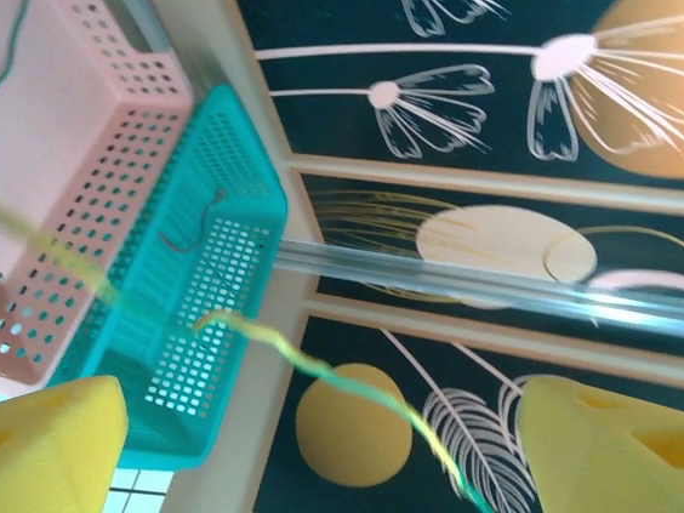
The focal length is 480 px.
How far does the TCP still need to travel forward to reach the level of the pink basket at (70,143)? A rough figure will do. Estimated 35 centimetres.
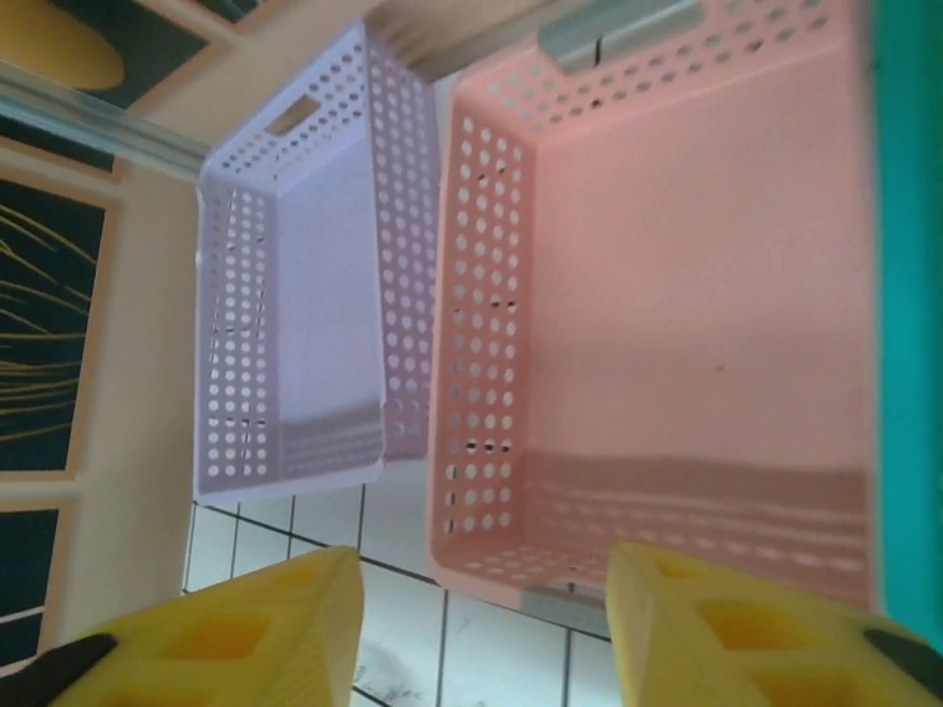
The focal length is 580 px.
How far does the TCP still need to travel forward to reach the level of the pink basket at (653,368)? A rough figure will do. Estimated 22 centimetres.
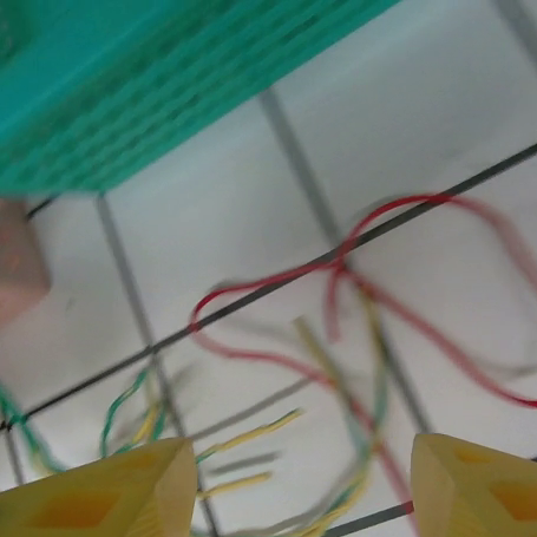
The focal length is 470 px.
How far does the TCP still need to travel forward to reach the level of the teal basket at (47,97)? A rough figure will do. Estimated 5 centimetres.
